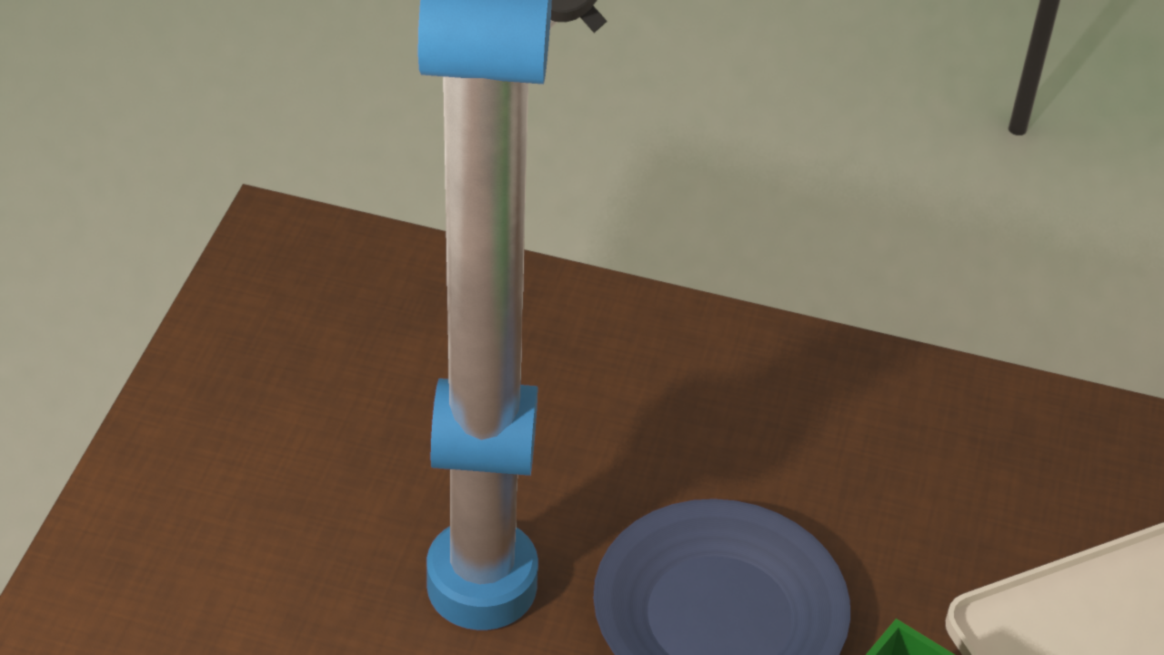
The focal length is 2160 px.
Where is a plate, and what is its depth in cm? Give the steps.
Location: (720, 585)
Opposite edges: (596, 576), (842, 576)
Size in the image = 842 - 596 = 246 px
Physical size ≈ 17.3 cm
Depth = focal length * physical size / size in the image = 2160 * 17.3 / 246 = 151.9 cm
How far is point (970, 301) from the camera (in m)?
2.941
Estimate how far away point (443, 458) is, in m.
1.375
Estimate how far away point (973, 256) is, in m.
3.001
